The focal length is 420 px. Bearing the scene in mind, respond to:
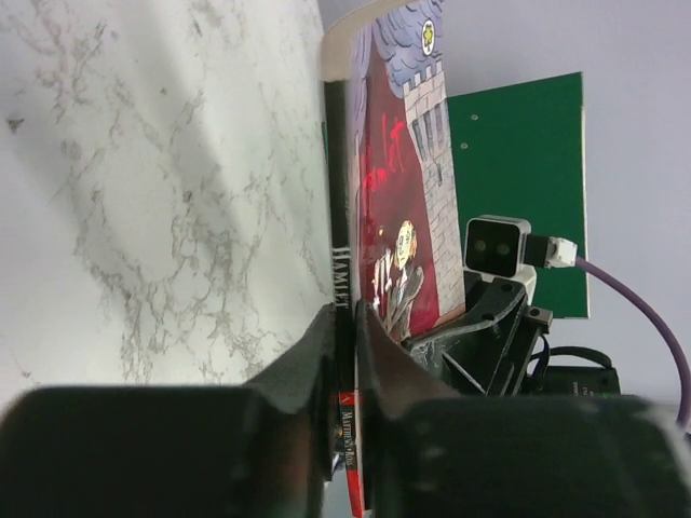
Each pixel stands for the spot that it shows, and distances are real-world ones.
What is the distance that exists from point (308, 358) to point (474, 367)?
0.623ft

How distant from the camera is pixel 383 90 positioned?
15.7 cm

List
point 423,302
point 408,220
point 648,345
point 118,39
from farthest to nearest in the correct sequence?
point 648,345
point 118,39
point 423,302
point 408,220

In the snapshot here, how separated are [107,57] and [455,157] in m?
0.378

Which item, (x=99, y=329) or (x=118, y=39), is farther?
(x=118, y=39)

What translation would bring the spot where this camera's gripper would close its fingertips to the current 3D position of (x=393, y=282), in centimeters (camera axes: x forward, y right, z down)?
(3.8, 2.0, -0.9)

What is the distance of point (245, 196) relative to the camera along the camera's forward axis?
0.417m

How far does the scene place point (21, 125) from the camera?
0.234 meters

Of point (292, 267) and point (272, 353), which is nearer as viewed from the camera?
point (272, 353)

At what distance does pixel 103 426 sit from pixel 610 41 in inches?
27.30

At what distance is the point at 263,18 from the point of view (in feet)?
1.513

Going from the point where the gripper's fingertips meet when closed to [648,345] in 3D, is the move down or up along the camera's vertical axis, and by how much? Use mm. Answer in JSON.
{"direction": "down", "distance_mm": 118}

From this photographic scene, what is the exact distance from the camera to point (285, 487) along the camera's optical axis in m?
0.064

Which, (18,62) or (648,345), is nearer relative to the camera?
(18,62)

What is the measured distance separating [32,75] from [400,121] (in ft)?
0.722

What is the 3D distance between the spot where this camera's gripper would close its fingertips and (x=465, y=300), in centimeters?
14.2

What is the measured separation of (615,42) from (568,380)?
480 mm

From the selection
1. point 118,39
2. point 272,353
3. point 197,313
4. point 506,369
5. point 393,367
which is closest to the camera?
point 393,367

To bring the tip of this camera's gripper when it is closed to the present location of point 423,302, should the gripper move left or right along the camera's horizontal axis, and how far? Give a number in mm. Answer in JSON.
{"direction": "right", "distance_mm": 38}

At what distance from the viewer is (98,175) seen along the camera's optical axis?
275 millimetres

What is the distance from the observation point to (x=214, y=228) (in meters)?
0.373

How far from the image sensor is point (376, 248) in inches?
6.79

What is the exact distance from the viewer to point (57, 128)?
25.2 cm

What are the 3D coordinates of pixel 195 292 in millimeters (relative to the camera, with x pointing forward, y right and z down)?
(349, -129, 27)

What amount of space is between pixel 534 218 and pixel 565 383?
0.253 metres

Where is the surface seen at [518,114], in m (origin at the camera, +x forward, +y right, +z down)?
(0.484, 0.192, -0.168)

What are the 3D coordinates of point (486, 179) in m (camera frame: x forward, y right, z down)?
(0.514, 0.164, -0.099)
